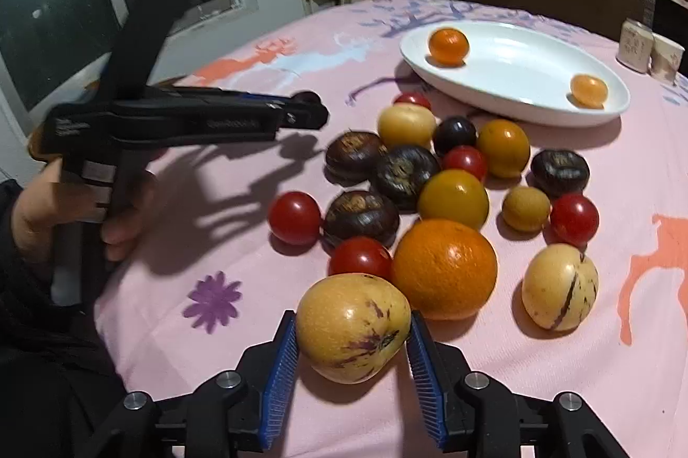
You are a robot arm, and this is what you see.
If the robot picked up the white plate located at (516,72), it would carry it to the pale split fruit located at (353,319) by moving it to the left in the frame.
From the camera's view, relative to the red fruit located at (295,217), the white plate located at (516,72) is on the right.
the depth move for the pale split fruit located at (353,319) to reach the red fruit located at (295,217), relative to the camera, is farther
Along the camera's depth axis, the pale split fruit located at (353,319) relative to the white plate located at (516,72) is closer.
